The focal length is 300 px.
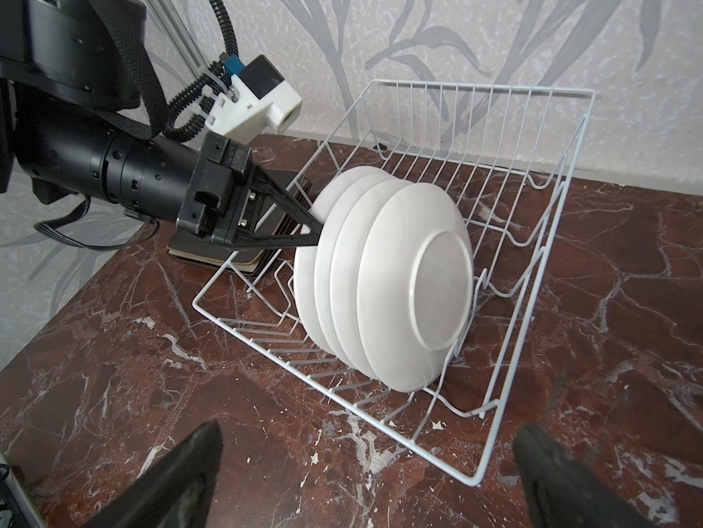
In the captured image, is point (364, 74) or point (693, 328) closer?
point (693, 328)

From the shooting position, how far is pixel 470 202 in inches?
18.57

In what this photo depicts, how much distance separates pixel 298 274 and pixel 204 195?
0.101 metres

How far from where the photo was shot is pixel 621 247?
0.369 m

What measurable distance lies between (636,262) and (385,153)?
42.5 centimetres

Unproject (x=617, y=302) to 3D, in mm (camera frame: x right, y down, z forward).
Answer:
(315, 43, 338)

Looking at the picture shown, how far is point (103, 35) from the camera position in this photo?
0.580 ft

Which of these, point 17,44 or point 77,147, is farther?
point 77,147

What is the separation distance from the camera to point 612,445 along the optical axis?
27.4 centimetres

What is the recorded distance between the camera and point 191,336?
47.8 centimetres

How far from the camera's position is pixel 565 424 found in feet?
0.957

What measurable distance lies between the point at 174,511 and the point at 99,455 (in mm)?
485

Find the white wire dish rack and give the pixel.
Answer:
[478,90]

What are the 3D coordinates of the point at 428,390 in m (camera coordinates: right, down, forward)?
(0.089, 0.137, 0.340)

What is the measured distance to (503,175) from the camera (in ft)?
1.586

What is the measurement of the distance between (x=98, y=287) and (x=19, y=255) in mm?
138

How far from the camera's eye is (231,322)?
1.538 feet

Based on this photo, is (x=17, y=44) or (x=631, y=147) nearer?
(x=17, y=44)
